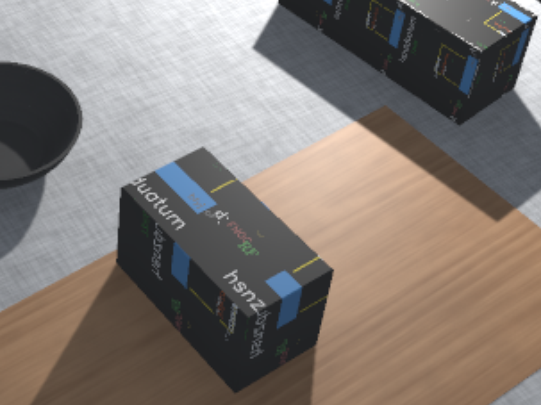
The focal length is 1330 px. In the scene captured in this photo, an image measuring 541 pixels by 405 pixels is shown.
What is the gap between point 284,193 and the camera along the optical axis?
0.993 metres

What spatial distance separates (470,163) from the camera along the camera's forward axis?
1039 mm

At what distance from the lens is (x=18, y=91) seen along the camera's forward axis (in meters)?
1.004

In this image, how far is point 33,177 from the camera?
92.9 cm

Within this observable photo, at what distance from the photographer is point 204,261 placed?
83.5 centimetres

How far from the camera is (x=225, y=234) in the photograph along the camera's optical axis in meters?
0.853

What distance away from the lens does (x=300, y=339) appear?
2.885 ft

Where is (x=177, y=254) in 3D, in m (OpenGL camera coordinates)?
(-0.059, -0.033, -0.846)

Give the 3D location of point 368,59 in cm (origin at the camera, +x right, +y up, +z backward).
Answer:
(7.9, 11.7, -110.0)

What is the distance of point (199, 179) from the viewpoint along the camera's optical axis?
88.3 centimetres

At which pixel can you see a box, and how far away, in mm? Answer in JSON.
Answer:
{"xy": [222, 268], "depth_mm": 833}
